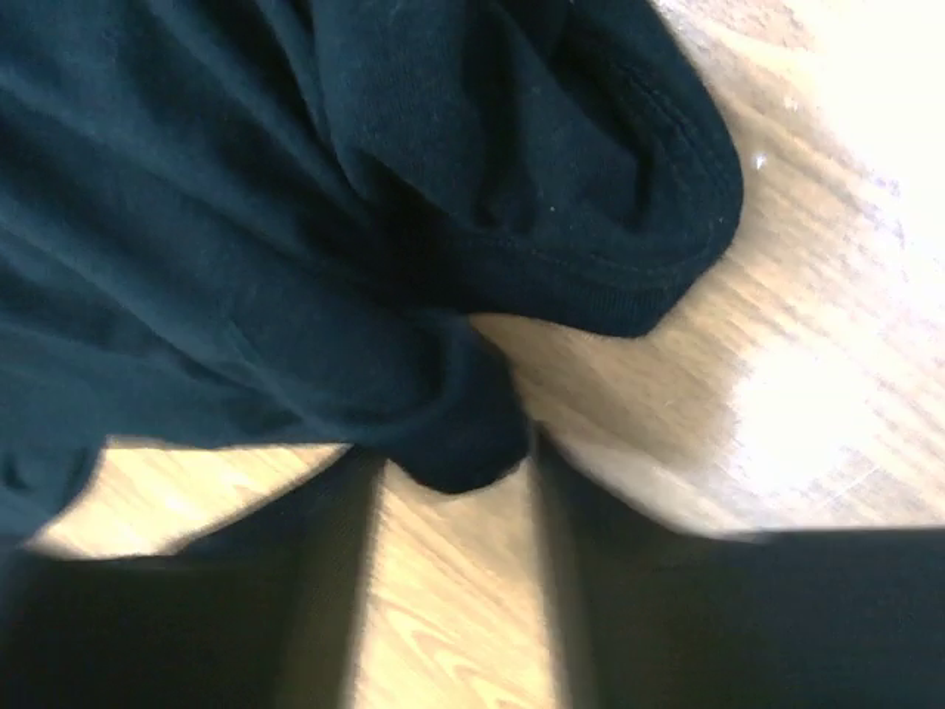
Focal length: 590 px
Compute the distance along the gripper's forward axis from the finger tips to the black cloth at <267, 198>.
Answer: Depth-wise, along the approach, the black cloth at <267, 198> lies in front of the fingers by 0.031 meters.
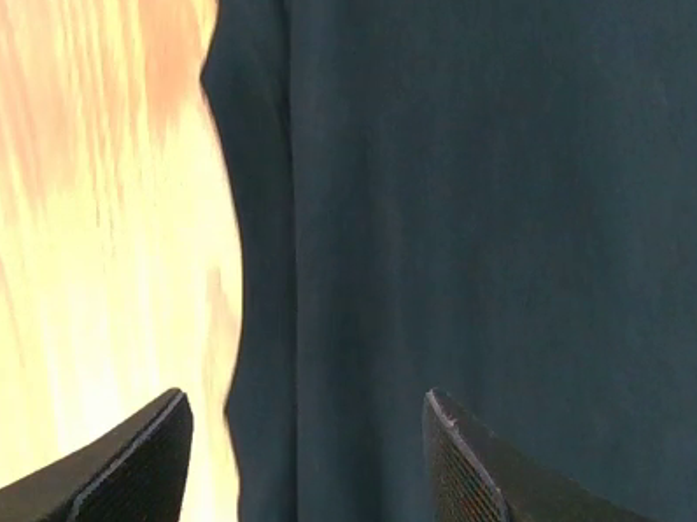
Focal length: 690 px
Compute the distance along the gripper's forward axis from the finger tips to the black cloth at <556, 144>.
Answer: Depth-wise, along the approach, the black cloth at <556, 144> lies in front of the fingers by 0.101 meters.
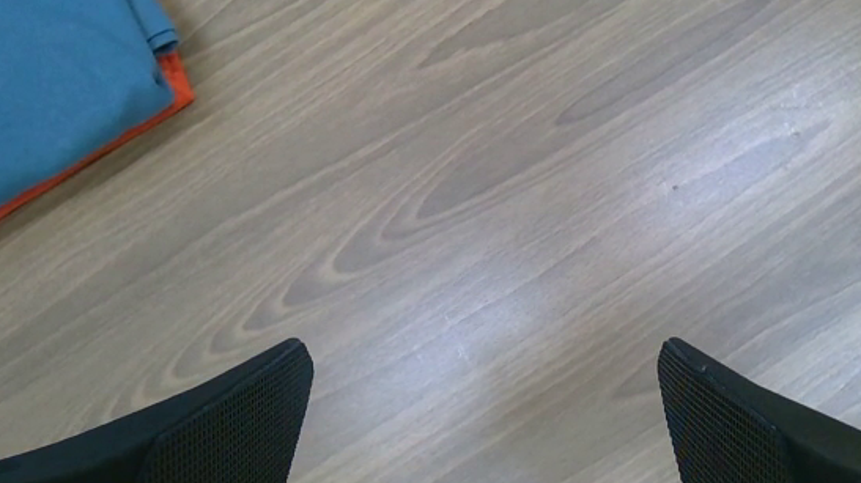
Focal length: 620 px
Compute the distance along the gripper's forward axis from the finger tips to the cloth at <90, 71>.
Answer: Depth-wise, along the approach, the cloth at <90, 71> lies in front of the fingers by 0.212 meters.
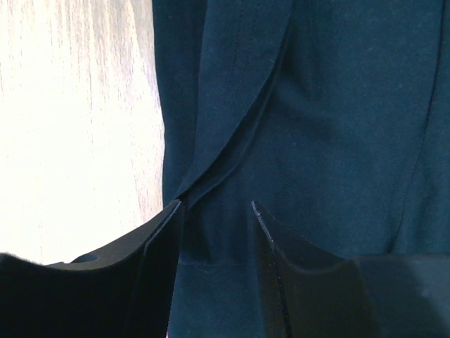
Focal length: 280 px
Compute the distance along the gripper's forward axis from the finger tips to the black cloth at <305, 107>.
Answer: Depth-wise, along the approach, the black cloth at <305, 107> lies in front of the fingers by 0.051 meters.
